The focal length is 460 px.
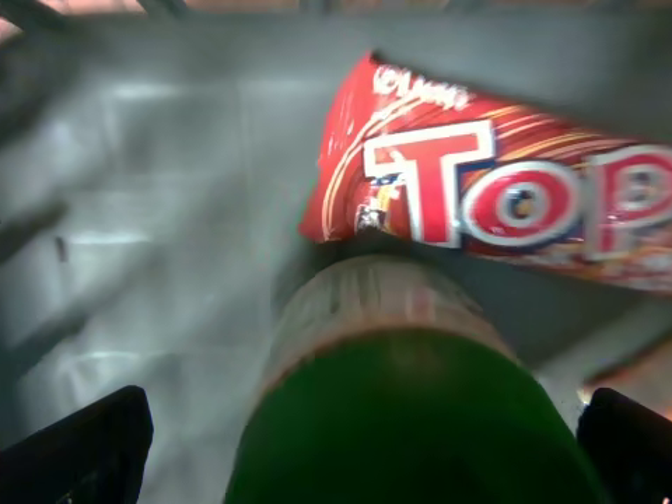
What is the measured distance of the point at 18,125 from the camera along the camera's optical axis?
13.1 cm

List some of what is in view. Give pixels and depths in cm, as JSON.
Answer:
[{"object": "green lid", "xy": [401, 419], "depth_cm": 6.6}]

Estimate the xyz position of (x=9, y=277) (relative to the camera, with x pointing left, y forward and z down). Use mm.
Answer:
(99, 143, 8)

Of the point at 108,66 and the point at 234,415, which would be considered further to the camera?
the point at 234,415

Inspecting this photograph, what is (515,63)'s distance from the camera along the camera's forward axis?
0.412 ft

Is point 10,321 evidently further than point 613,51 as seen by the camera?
Yes

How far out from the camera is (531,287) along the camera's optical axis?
0.476 ft

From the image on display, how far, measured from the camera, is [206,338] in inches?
5.98

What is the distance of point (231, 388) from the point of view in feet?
0.51

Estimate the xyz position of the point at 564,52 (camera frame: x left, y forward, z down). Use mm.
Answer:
(-65, 125, -57)

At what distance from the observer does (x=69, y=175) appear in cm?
13.7

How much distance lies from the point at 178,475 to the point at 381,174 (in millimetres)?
130

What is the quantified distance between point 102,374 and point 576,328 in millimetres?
160

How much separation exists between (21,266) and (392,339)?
123mm

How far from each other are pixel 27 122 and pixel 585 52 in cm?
15.8

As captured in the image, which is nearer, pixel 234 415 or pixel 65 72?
pixel 65 72

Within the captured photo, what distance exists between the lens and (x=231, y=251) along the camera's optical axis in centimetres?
14.4

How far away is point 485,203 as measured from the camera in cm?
12.0
